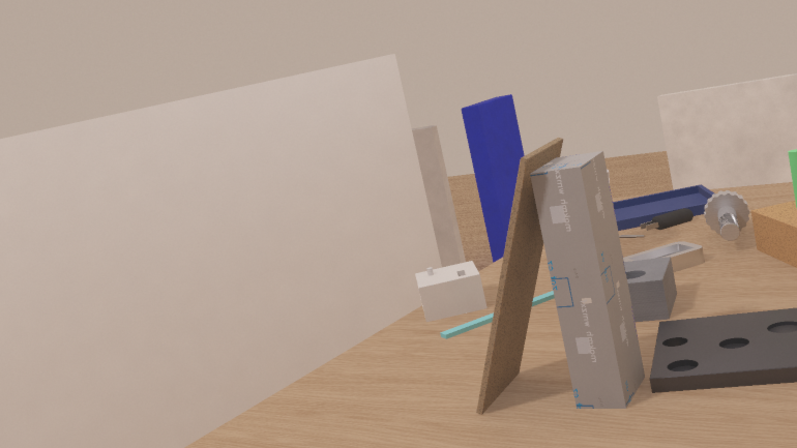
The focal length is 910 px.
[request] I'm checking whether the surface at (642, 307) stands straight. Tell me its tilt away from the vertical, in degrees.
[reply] 0
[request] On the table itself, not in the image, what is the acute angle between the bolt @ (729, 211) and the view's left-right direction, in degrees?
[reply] 72
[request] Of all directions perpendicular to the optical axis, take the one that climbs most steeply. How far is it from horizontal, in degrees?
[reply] 80
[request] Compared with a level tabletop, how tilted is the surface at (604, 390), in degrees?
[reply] 90
